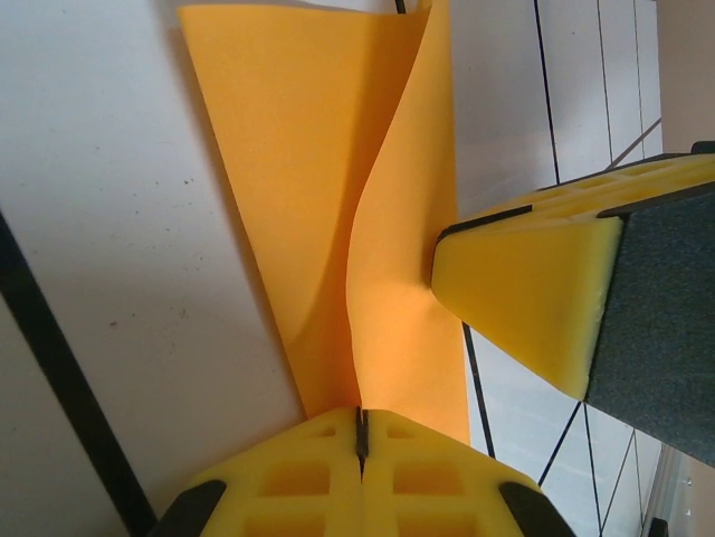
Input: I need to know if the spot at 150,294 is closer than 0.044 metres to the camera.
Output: No.
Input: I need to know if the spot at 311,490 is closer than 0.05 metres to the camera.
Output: No.
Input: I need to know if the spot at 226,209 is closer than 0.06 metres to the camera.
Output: No.
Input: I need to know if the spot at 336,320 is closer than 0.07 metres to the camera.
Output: No.
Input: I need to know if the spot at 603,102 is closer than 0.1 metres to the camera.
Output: No.
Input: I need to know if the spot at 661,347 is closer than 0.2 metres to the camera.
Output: Yes.
